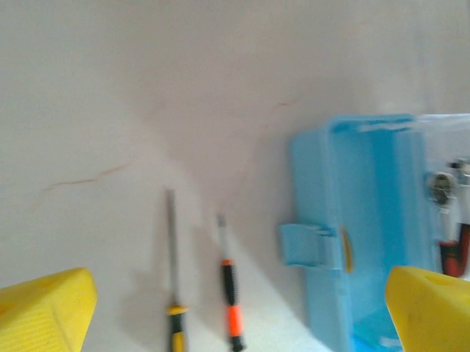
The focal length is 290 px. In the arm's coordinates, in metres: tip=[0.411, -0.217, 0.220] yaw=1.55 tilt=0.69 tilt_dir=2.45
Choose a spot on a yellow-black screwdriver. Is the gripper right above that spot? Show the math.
Yellow-black screwdriver: at (174, 293)
Going straight down, the gripper lands at: (142, 227)
Offset right in the picture ≈ 0.031 m
Offset up in the picture ≈ -0.066 m
Picture right, in the arm's axes = (cos(yaw), sin(yaw)) = (cos(1.55), sin(1.55)) = (0.021, 1.000)
Picture up, in the arm's axes = (-sin(yaw), cos(yaw)) = (-1.000, 0.021)
Move = offset right × picture right + offset up × picture up = 0.031 × (0.021, 1.000) + (-0.066) × (-1.000, 0.021) = (0.067, 0.030) m
Target = tip + move = (0.411, -0.217) + (0.067, 0.030) = (0.478, -0.187) m
Distance to move = √(0.067² + 0.030²) = 0.073 m
Lined up (within 0.02 m)? 0.073 ≥ 0.02, so no
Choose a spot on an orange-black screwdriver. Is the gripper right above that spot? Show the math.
Orange-black screwdriver: at (231, 293)
Going straight down, the gripper lands at: (142, 227)
Offset right in the picture ≈ 0.088 m
Offset up in the picture ≈ -0.072 m
Picture right, in the arm's axes = (cos(yaw), sin(yaw)) = (cos(1.55), sin(1.55)) = (0.021, 1.000)
Picture up, in the arm's axes = (-sin(yaw), cos(yaw)) = (-1.000, 0.021)
Move = offset right × picture right + offset up × picture up = 0.088 × (0.021, 1.000) + (-0.072) × (-1.000, 0.021) = (0.074, 0.086) m
Target = tip + move = (0.411, -0.217) + (0.074, 0.086) = (0.485, -0.131) m
Distance to move = √(0.074² + 0.086²) = 0.113 m
Lined up (within 0.02 m)? 0.113 ≥ 0.02, so no
